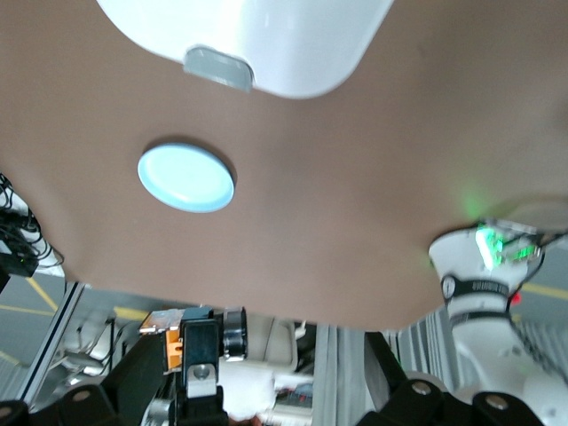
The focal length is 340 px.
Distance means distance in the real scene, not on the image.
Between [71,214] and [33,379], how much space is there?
63.3 centimetres

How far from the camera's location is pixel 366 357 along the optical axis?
0.144 metres

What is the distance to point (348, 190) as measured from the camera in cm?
68.9

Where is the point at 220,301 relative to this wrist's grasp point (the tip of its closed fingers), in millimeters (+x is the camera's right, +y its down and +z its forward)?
(-223, 251, 1064)

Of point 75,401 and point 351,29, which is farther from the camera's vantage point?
point 351,29

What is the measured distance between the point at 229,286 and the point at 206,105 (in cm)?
69.7

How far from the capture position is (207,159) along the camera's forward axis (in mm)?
642

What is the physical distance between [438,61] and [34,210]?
36.72 inches

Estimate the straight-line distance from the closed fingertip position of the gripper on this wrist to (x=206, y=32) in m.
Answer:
0.268

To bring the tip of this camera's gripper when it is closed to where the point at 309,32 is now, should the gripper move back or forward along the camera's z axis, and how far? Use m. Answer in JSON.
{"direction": "forward", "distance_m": 0.133}

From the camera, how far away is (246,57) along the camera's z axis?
12.50 inches

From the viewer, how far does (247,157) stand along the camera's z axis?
25.07 inches

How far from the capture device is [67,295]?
119.2cm

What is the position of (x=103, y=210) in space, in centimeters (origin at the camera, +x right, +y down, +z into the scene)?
(-43.7, -0.9, 81.7)

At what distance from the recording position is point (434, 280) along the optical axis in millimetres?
975

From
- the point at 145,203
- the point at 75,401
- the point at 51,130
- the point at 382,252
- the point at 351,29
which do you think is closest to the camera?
the point at 75,401

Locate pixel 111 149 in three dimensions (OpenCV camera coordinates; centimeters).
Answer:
(-33.1, -12.3, 64.7)

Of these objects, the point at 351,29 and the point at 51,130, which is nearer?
the point at 351,29

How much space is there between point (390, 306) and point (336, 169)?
687 mm

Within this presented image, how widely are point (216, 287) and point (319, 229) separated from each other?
19.47 inches

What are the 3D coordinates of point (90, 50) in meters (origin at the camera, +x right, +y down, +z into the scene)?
(-0.279, -0.235, 0.486)

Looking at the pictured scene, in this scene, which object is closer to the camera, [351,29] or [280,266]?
[351,29]

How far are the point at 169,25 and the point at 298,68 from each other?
0.394 feet

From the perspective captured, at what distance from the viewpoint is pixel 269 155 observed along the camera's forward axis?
0.630 meters

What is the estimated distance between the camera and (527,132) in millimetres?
543

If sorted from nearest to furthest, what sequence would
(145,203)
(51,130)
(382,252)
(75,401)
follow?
1. (75,401)
2. (51,130)
3. (145,203)
4. (382,252)

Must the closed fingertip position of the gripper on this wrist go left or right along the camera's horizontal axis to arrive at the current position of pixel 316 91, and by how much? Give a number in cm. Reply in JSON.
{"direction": "right", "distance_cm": 4.1}
